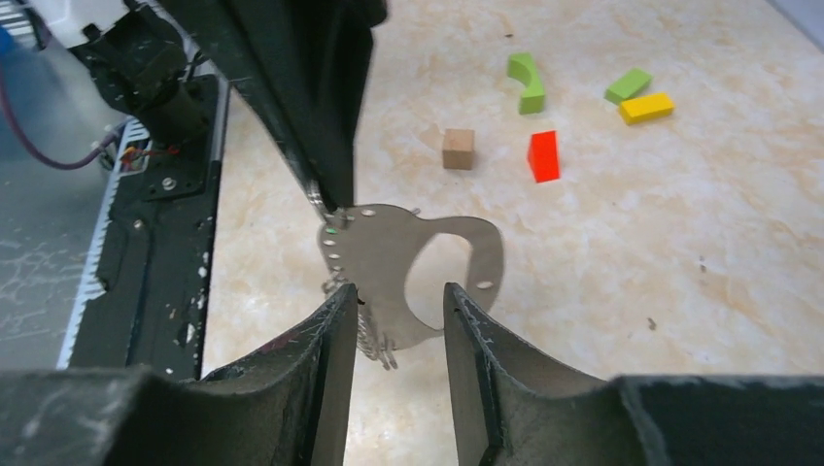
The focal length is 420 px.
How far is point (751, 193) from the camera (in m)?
0.395
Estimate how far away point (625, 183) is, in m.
0.416
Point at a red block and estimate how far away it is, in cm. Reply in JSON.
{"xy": [544, 165], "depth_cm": 42.1}
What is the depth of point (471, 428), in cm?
8.7
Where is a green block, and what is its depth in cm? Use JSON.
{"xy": [636, 80], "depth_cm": 46.7}
